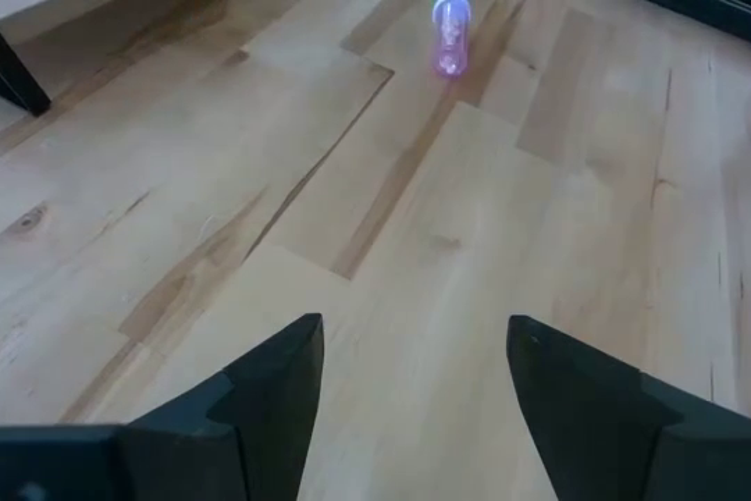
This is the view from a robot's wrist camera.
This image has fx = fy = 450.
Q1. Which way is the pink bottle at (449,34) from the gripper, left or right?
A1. From what I can see, right.

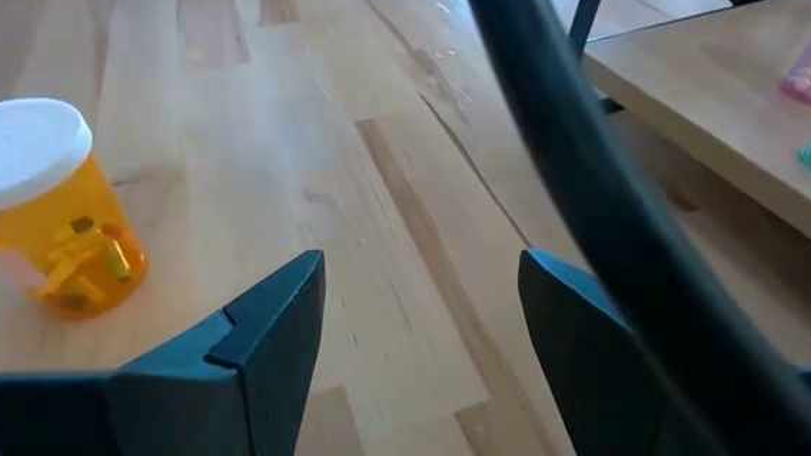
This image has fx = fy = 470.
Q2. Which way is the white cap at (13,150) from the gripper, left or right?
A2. From what I can see, left.

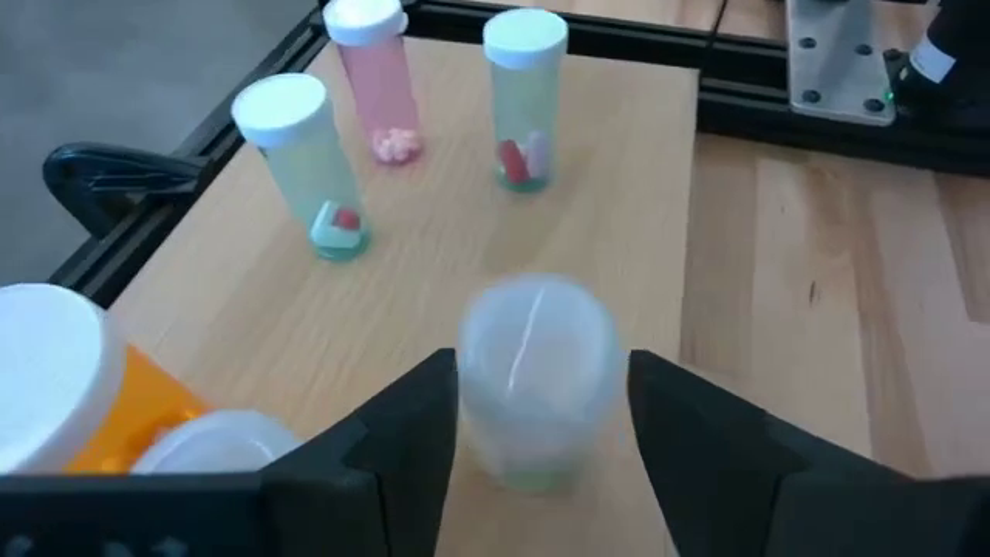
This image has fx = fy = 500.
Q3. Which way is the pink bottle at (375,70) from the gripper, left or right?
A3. From what I can see, left.

